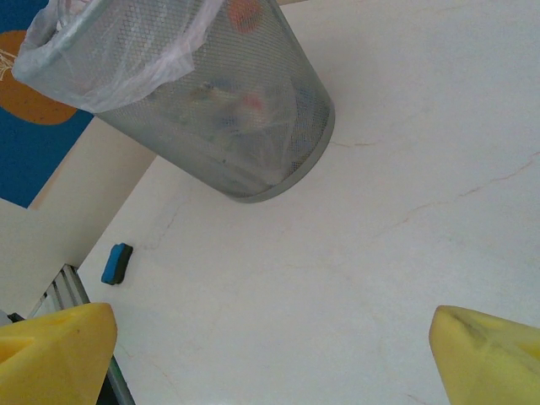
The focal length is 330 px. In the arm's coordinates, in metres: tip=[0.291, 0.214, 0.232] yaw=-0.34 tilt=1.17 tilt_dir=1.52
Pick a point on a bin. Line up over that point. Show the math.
Bin: at (212, 110)
Spot straight below the gripper: (437, 391)
Offset right in the image ~ -0.118 m
Offset up in the image ~ 0.237 m
Image right, in the arm's axes = (cos(yaw), sin(yaw)) = (cos(-0.34), sin(-0.34)) = (0.943, -0.333)
Image up, in the arm's axes = (-sin(yaw), cos(yaw)) = (0.333, 0.943)
Move = offset right * image right + offset up * image up = -0.118 * (0.943, -0.333) + 0.237 * (0.333, 0.943) = (-0.032, 0.263) m
New position = tip + move = (0.291, 0.214) + (-0.032, 0.263) = (0.259, 0.477) m
Distance to move = sqrt((-0.032)**2 + 0.263**2) = 0.265 m
Lined up to begin with (within 0.02 m)? 0.265 >= 0.02, so no
